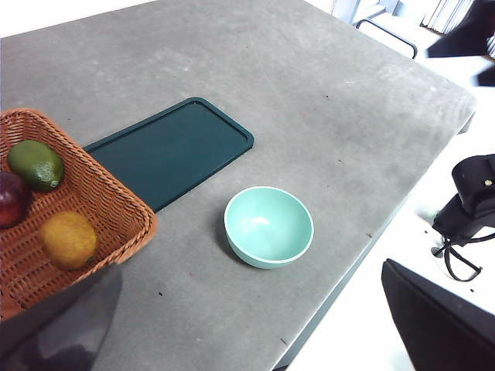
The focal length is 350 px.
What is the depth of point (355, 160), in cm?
65.6
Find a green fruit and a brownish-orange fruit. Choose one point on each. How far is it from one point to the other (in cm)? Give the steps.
Green fruit: pixel (35, 164), depth ≈ 44.5 cm
Brownish-orange fruit: pixel (68, 239), depth ≈ 39.4 cm
Gap across the image ≈ 11.0 cm
Depth gap = 44.5 − 39.4 = 5.1 cm
Straight-line distance = √(gap across the image² + depth gap²) = √(11.0² + 5.1²) = 12.1 cm
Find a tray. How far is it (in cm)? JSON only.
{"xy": [172, 149], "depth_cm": 58.4}
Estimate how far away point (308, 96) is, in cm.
76.3
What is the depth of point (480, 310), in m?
0.087
